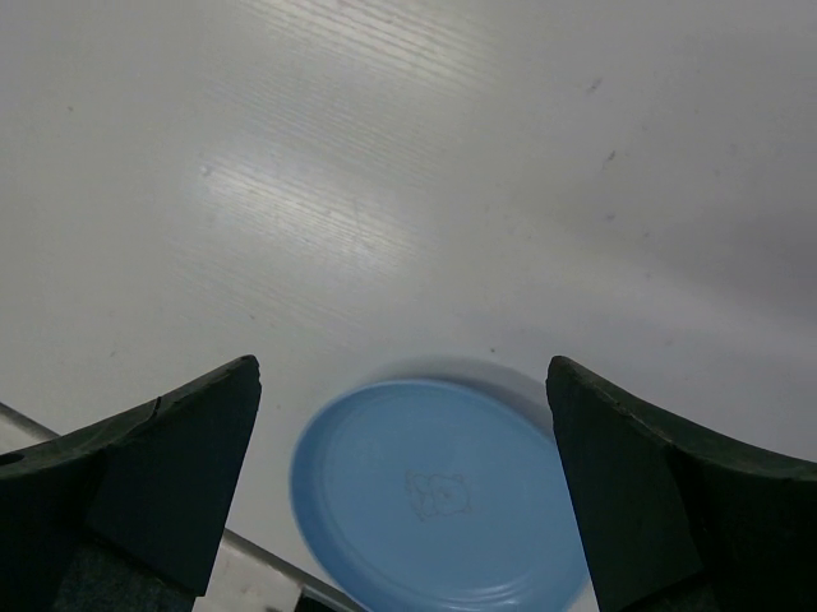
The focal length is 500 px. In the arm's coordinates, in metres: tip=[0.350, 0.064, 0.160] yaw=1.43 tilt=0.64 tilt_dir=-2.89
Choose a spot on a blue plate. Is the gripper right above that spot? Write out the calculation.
Blue plate: at (432, 500)
Going straight down, the gripper lands at: (484, 263)
Gap right in the picture ≈ -0.031 m
Gap up in the picture ≈ -0.166 m
Picture right, in the arm's axes = (cos(yaw), sin(yaw)) = (cos(1.43), sin(1.43)) = (0.140, 0.990)
Picture up, in the arm's axes = (-sin(yaw), cos(yaw)) = (-0.990, 0.140)
Move = gap right × picture right + gap up × picture up = -0.031 × (0.140, 0.990) + (-0.166) × (-0.990, 0.140) = (0.160, -0.054) m
New position = tip + move = (0.350, 0.064) + (0.160, -0.054) = (0.510, 0.010) m
Length of the move = √(0.160² + (-0.054)²) = 0.169 m
Lined up (within 0.02 m)? 0.169 ≥ 0.02, so no
